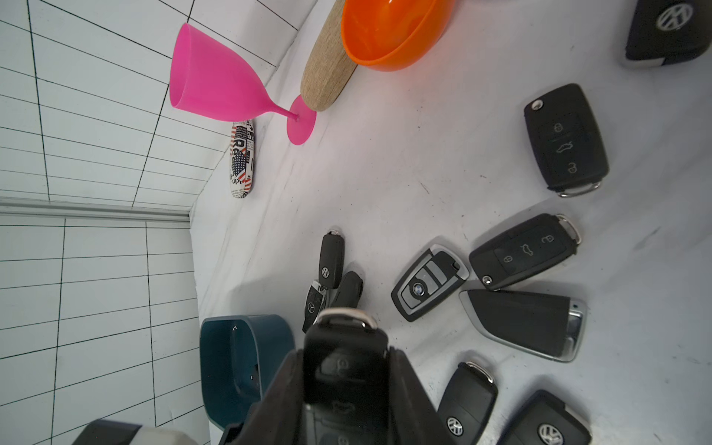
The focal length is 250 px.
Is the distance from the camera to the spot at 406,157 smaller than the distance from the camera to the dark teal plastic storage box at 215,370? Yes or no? yes
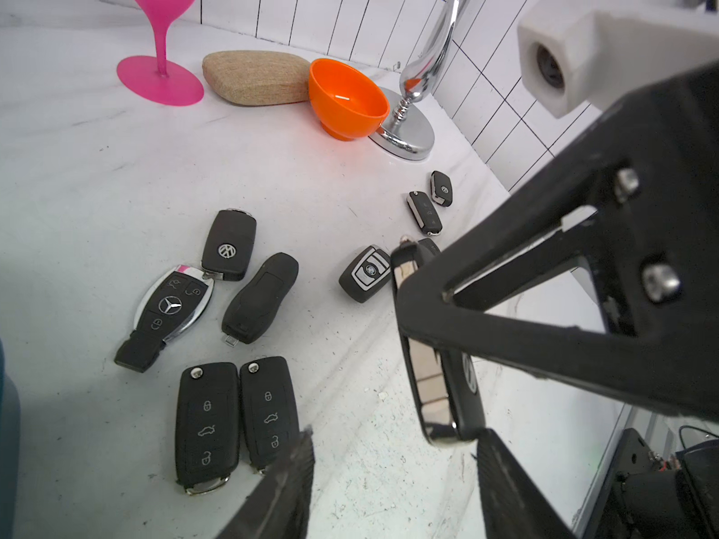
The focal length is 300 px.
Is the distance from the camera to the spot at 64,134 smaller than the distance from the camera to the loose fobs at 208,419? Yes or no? no
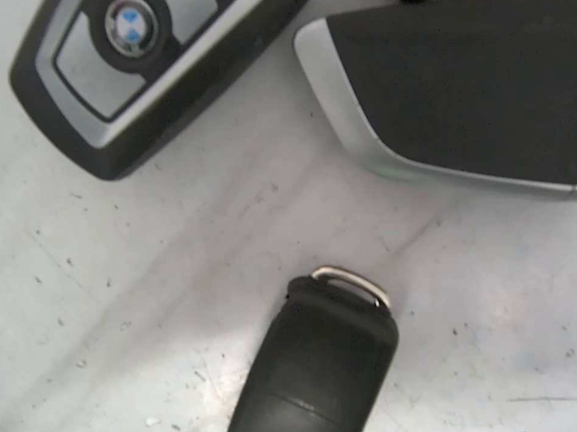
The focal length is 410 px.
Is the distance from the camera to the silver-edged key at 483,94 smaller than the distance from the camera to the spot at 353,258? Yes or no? yes
